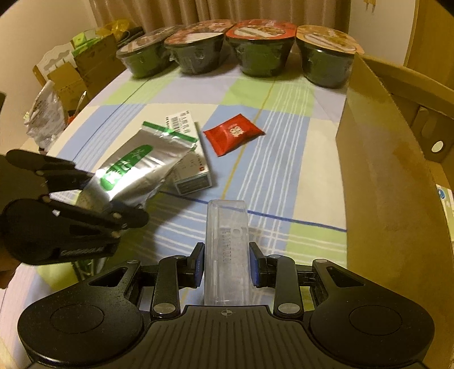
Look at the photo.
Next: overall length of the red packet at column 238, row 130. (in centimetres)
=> Maybe 5.9 cm.
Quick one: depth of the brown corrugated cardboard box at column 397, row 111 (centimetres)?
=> 8.5 cm, roughly.
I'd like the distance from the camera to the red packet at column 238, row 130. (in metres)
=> I'd say 0.253 m.
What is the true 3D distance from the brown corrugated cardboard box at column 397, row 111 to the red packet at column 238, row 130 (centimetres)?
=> About 19.0 cm.
